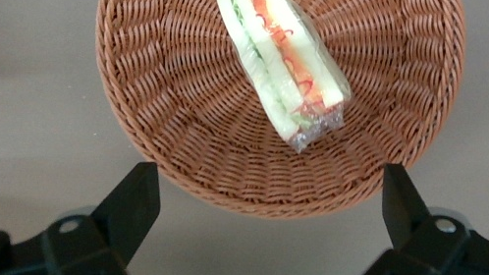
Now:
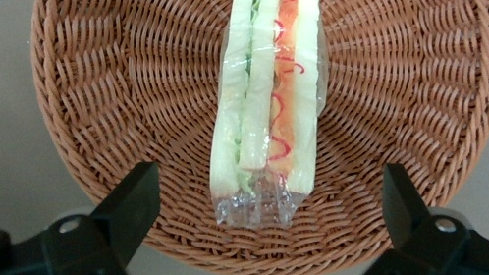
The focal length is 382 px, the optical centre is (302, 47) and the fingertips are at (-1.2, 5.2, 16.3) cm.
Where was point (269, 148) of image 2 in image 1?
[300, 90]
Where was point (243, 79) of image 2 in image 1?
[258, 63]
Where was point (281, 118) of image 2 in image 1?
[295, 68]
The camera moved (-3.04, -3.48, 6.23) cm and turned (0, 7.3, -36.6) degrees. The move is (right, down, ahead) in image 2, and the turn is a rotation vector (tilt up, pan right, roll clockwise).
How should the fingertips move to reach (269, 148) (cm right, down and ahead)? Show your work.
In image 1: (300, 90)
Lens distortion: small
Corrected for the turn = (300, 90) rotated by (0, -7.3, 36.6) degrees = (229, 66)
Parallax in y = 66 - 148 = -82 px
Pixels from centre = 66 - 47 = 19 px
Depth = (focal length * move down - pixels from centre * move ahead) / parallax = (382 * (-3.48) - 19 * 6.23) / (-82) = (-1329.36 - 118.37) / (-82) = -1447.73 / (-82) = 17.7 cm
Right of the camera = (x - centre x) * depth / focal length = (269 - 302) * 17.7 / 382 = -1.5 cm
Down from the camera = (y - centre y) * depth / focal length = (148 - 47) * 17.7 / 382 = 4.7 cm
Offset = (right, down, depth) - fingertips = (-1.5, 4.7, 17.7) - (-1.2, 5.2, 16.3) = (-0.3, -0.5, 1.4) cm
Between the fingers? maybe
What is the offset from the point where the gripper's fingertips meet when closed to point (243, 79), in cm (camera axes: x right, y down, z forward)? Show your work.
In image 1: (258, 63)
Lens distortion: small
Corrected for the turn = (258, 63) rotated by (0, -7.3, 36.6) degrees = (210, 18)
Parallax in y = 18 - 79 = -61 px
Pixels from centre = 18 - 47 = -29 px
Depth = (focal length * move down - pixels from centre * move ahead) / parallax = (382 * (-3.48) - (-29) * 6.23) / (-61) = (-1329.36 - (-180.67)) / (-61) = -1148.69 / (-61) = 18.8 cm
Right of the camera = (x - centre x) * depth / focal length = (243 - 302) * 18.8 / 382 = -2.9 cm
Down from the camera = (y - centre y) * depth / focal length = (79 - 47) * 18.8 / 382 = 1.6 cm
Offset = (right, down, depth) - fingertips = (-2.9, 1.6, 18.8) - (-1.2, 5.2, 16.3) = (-1.7, -3.6, 2.5) cm
Between the fingers? no
